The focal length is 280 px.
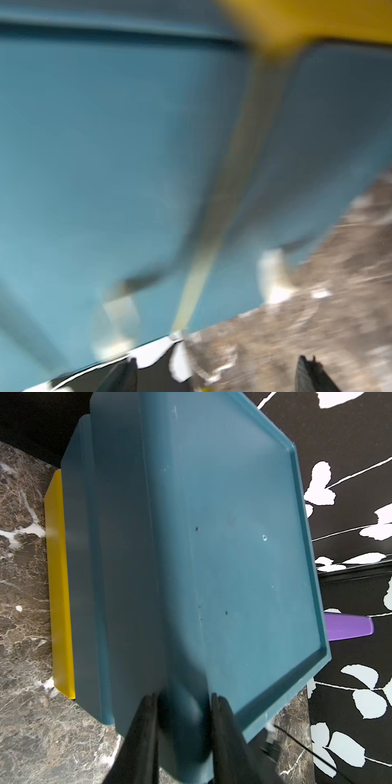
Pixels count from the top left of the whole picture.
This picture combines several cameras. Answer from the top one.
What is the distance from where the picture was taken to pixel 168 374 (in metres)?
0.553

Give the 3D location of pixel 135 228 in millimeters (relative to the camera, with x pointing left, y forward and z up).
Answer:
(17, 83, -9)

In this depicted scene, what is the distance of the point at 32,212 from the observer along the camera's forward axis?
0.066 metres

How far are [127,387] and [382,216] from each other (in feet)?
0.385

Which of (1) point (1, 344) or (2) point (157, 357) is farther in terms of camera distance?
(2) point (157, 357)

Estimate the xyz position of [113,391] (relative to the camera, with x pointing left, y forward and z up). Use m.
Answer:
(0.022, 0.075, -0.050)

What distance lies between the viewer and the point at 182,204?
8.2 centimetres

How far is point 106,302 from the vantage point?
0.110 meters

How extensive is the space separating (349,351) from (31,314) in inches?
6.08

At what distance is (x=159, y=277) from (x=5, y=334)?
5.7cm

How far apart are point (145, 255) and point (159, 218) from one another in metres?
0.019

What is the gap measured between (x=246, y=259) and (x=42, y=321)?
85 mm

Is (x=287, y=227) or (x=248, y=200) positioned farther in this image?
(x=287, y=227)

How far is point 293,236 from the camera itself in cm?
12.8

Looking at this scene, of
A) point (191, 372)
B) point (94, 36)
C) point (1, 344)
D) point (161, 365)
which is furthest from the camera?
point (161, 365)

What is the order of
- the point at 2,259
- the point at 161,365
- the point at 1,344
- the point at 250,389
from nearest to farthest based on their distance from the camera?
the point at 2,259, the point at 1,344, the point at 250,389, the point at 161,365

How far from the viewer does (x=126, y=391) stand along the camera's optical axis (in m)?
0.080

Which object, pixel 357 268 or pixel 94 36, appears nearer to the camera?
pixel 94 36

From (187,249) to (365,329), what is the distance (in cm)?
10.4

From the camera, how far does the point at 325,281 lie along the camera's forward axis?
15.5 cm

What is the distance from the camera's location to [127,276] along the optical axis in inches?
3.99

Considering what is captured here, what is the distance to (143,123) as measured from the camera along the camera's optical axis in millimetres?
59

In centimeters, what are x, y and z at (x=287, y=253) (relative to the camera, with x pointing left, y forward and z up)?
(-4.9, 14.3, -2.9)
